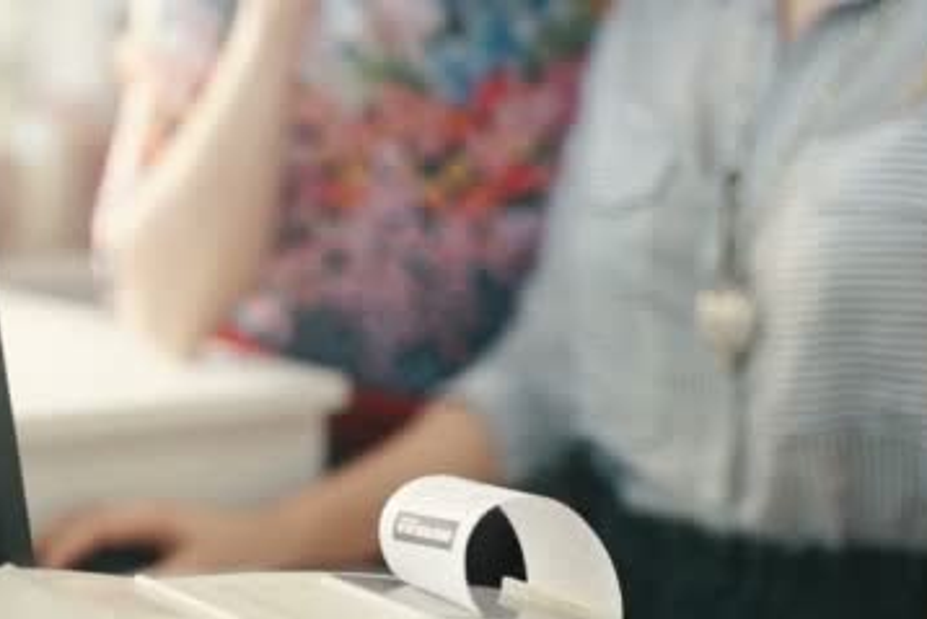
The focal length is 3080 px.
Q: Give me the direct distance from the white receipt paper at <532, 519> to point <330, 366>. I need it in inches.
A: approximately 33.6 in
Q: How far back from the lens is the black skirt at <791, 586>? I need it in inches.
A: approximately 66.7 in
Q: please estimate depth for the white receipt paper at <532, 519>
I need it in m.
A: approximately 1.188 m
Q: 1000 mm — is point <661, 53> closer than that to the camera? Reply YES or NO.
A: NO
